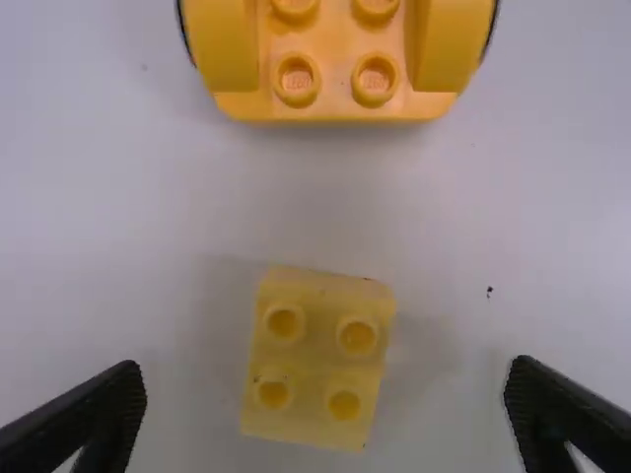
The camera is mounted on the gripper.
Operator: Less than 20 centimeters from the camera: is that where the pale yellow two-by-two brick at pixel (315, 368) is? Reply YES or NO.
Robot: YES
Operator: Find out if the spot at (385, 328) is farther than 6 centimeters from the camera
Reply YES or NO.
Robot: YES
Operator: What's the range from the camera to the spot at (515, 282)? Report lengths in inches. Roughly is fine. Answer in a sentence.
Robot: The spot at (515, 282) lies at roughly 4 inches from the camera.
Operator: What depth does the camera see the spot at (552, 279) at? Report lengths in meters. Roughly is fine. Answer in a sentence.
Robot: Measured from the camera, the spot at (552, 279) is 0.11 meters away.
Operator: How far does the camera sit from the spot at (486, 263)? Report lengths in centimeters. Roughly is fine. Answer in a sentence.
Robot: The z-distance from the camera to the spot at (486, 263) is 11 centimeters.
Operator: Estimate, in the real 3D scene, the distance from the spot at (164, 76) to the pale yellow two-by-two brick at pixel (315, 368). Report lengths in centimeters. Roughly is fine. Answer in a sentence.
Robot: The spot at (164, 76) and the pale yellow two-by-two brick at pixel (315, 368) are 8 centimeters apart.
